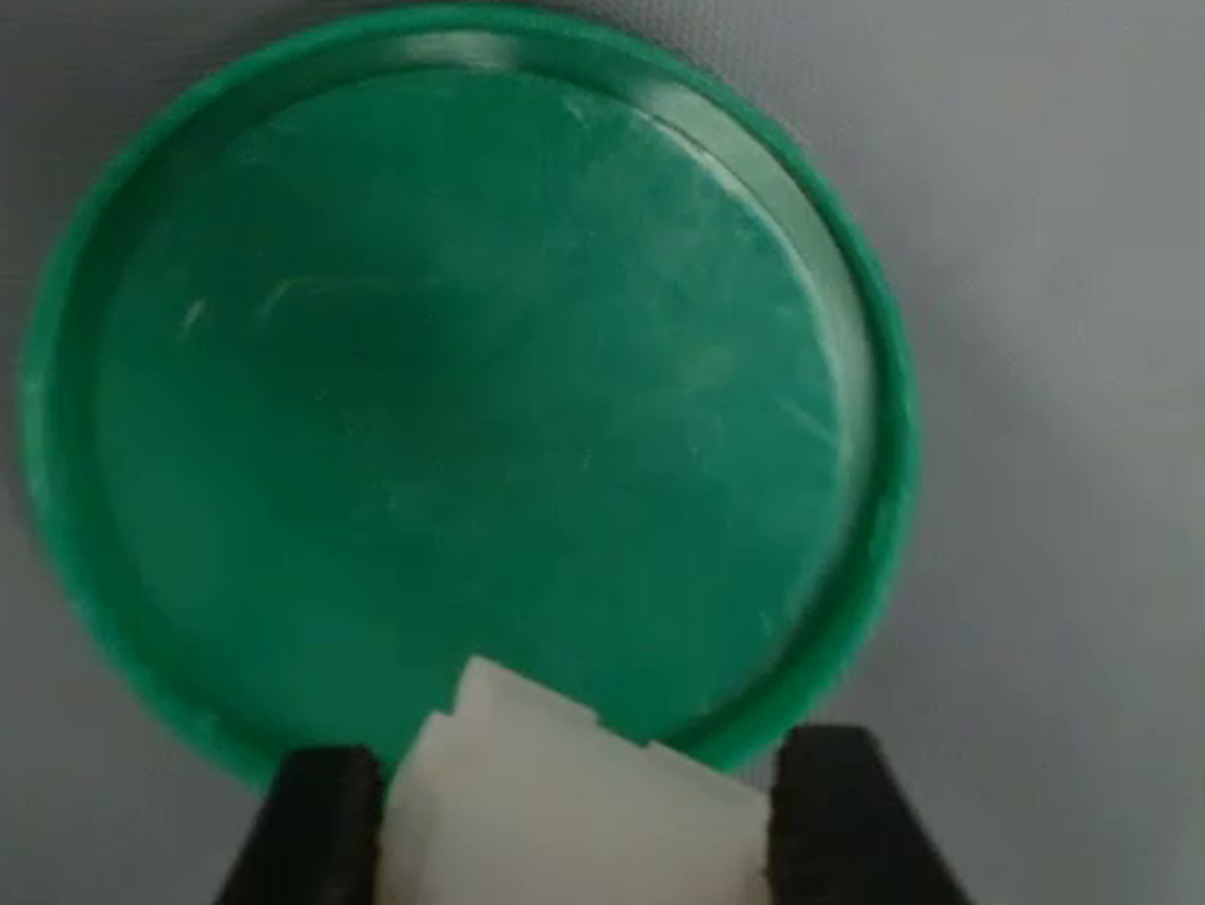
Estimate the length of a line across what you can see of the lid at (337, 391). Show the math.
Actual size ≈ 8.2 cm
Edges: (24, 403), (904, 371)
Size in the image = √((904 - 24)² + (403 - 371)²) = 881 px
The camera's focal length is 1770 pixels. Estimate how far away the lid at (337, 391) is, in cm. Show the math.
Depth = focal length · actual size / size in the image = 1770 · 8.2 / 881 = 16.5 cm
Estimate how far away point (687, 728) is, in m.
0.181
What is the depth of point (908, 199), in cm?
15.7
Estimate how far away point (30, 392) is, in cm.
16.8
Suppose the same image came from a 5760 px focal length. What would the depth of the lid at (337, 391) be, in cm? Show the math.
Depth = focal length · actual size / size in the image = 5760 · 8.2 / 881 = 53.6 cm
